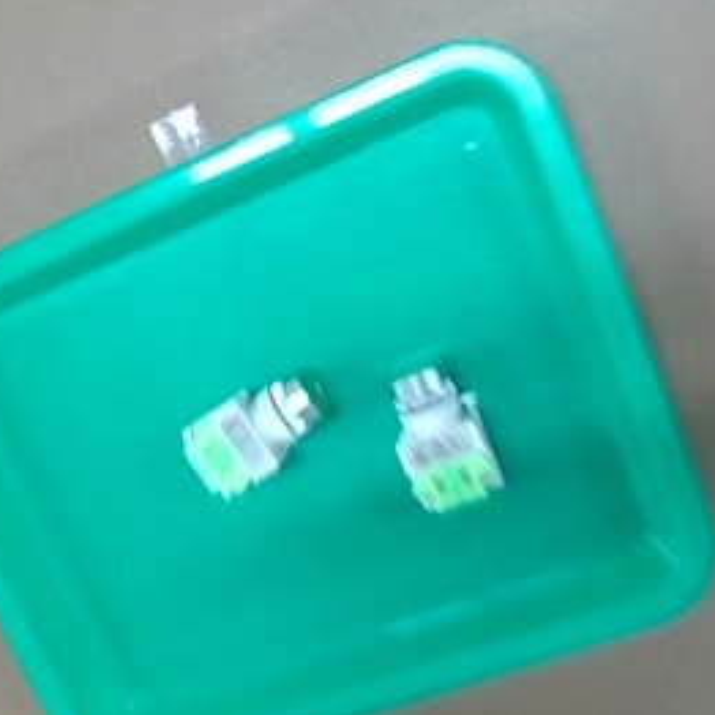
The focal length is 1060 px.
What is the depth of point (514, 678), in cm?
51.9
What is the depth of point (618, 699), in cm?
51.3
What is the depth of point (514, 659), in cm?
48.7
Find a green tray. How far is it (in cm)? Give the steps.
Position in the image: (397, 227)
Endpoints: (182, 167), (410, 698)
Apparent size = sqrt((410 - 182)^2 + (698 - 167)^2) = 578 px
Actual size: about 26.6 cm
Depth = focal length * actual size / apparent size = 1060 * 26.6 / 578 = 48.8 cm
